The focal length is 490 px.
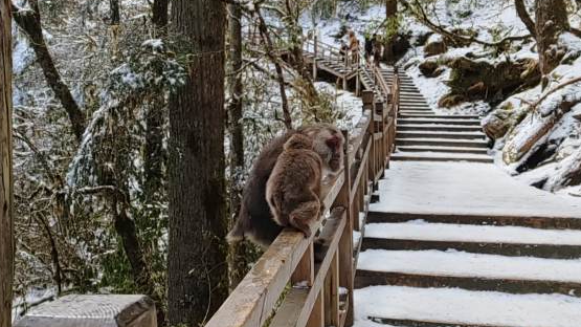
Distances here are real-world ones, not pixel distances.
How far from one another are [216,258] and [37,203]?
2.83 metres

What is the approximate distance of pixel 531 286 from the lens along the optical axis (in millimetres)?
4068

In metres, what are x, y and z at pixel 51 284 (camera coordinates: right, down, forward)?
(-3.27, 1.66, 6.88)

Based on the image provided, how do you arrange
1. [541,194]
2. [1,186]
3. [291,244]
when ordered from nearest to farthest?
[291,244]
[1,186]
[541,194]

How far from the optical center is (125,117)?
16.0ft

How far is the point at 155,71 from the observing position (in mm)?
4190

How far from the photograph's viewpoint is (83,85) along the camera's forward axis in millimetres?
5665

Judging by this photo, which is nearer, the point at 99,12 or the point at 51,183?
the point at 51,183

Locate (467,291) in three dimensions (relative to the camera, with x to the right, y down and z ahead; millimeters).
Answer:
(1515, 1097, 4159)

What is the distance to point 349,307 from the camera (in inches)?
143

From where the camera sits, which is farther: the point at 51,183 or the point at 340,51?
the point at 340,51

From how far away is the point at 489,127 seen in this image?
1151 centimetres

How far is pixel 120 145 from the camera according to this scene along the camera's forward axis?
5.09 meters

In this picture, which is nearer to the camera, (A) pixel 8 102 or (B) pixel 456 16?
(A) pixel 8 102

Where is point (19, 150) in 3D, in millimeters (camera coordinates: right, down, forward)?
(-3835, -188, 7077)

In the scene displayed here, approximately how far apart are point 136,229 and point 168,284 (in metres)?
1.36

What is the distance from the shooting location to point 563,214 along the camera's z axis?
500 centimetres

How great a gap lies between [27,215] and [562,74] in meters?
8.81

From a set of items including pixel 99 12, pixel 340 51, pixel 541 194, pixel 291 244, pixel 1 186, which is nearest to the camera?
pixel 291 244

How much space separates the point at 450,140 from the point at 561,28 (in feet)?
10.5

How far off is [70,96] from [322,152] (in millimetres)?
4738

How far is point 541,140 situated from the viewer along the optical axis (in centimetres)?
811

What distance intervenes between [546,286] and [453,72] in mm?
12272
